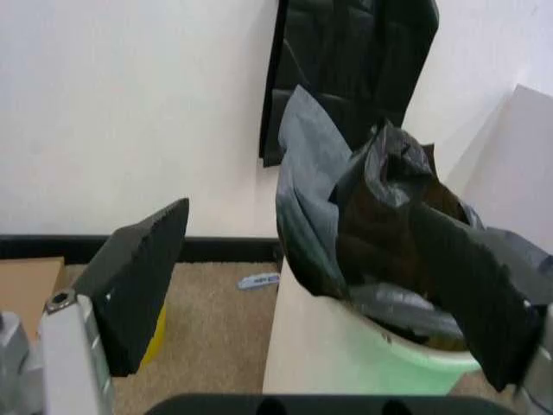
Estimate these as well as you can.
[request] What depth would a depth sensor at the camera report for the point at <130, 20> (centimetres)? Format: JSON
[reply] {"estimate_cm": 40.7}
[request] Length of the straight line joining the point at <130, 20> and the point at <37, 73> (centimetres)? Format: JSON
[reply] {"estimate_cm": 14.4}
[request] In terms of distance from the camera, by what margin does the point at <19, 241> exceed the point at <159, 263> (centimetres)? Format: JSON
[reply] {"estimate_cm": 39.1}
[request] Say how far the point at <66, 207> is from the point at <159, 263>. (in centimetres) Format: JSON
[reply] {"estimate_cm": 51.7}
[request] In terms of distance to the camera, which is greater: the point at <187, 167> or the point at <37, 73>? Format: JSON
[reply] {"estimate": "point at <187, 167>"}
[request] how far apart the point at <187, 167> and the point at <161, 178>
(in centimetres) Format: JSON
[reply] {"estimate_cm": 5.3}
